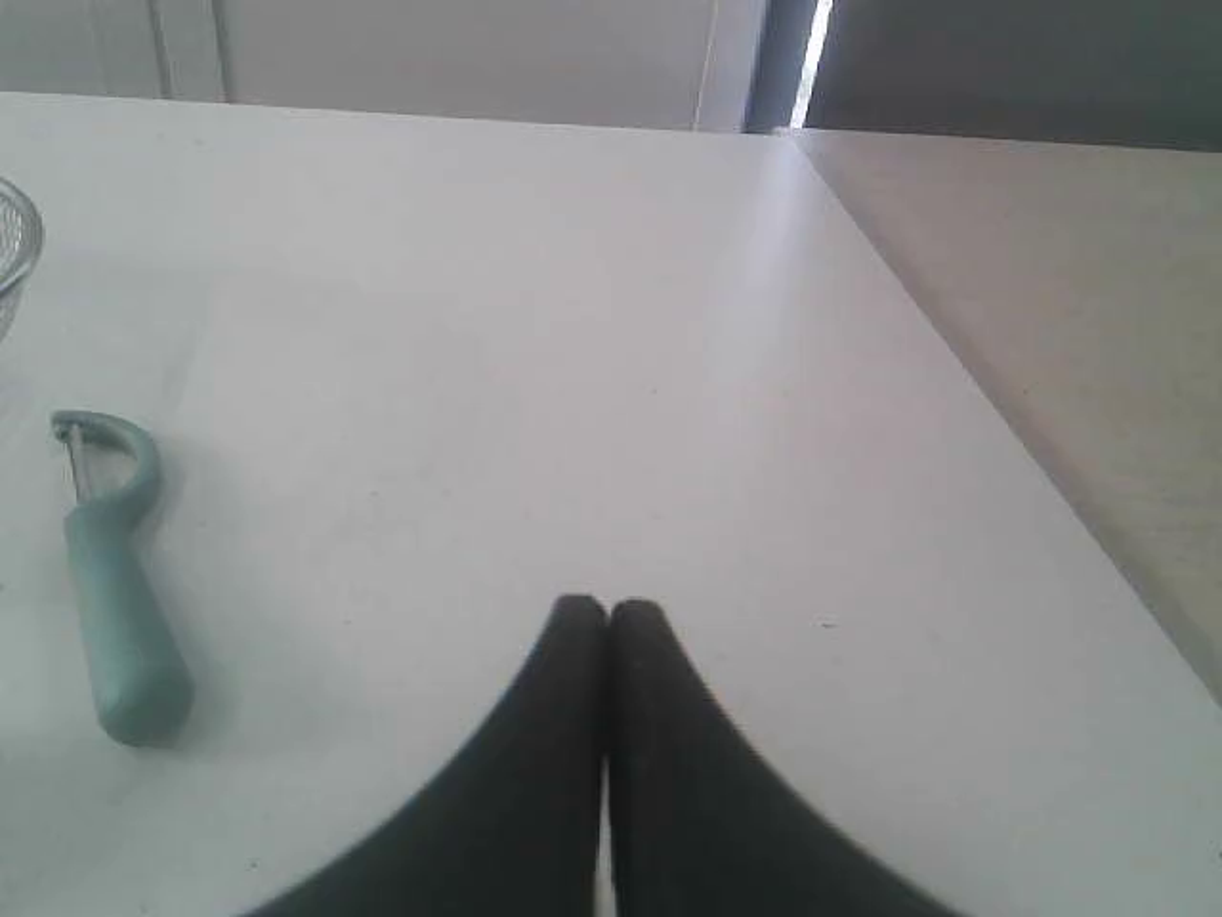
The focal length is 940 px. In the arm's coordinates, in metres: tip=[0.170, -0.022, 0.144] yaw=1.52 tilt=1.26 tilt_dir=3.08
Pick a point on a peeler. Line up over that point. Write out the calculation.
Peeler: at (121, 583)
Where the gripper would land: below the picture
Error right in the picture ≈ -0.150 m
Error up in the picture ≈ 0.135 m
Picture right, in the arm's axes = (cos(yaw), sin(yaw)) = (cos(1.52), sin(1.52)) = (0.051, 0.999)
Picture up, in the arm's axes = (-sin(yaw), cos(yaw)) = (-0.999, 0.051)
Move = error right · picture right + error up · picture up = -0.150 · (0.051, 0.999) + 0.135 · (-0.999, 0.051) = (-0.143, -0.143) m
Goal = tip + move = (0.170, -0.022) + (-0.143, -0.143) = (0.027, -0.165) m
Length of the move = √((-0.143)² + (-0.143)²) = 0.202 m
Lined up before moving (within 0.02 m)? 0.202 ≥ 0.02, so no
